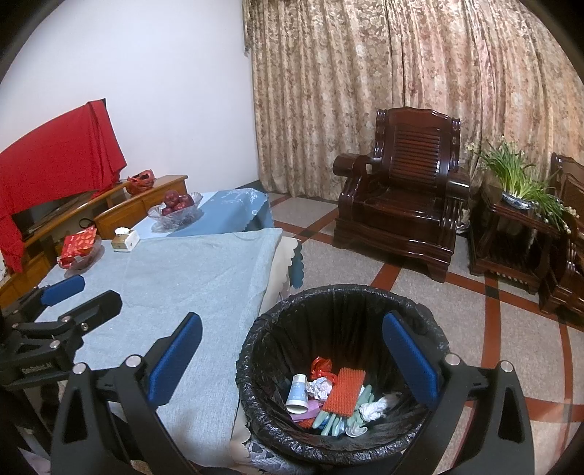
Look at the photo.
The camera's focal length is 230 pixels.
Operator: Give a pixel on the trash bin, and its distance along the optical axis in mm.
Robot: (255, 365), 317 mm
